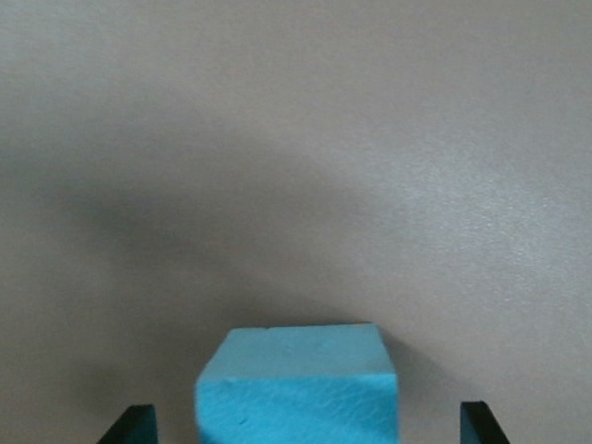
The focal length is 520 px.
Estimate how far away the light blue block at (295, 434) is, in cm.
14.9
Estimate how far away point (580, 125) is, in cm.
20.3
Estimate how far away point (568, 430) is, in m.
0.209
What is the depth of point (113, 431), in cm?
13.1
